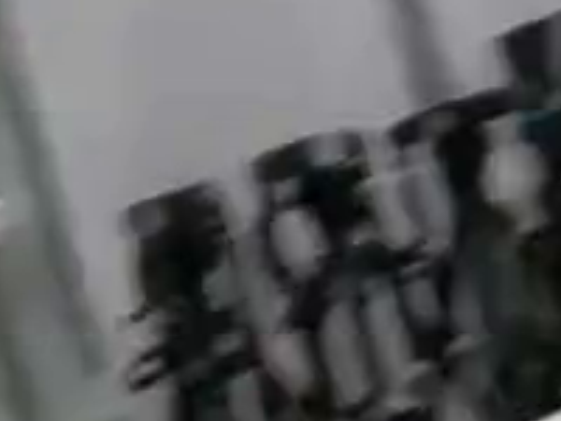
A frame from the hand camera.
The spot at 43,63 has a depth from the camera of one hundred sixty-three centimetres.
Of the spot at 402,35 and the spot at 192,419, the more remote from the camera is the spot at 402,35.
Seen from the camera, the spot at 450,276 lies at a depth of one hundred sixty-two centimetres.
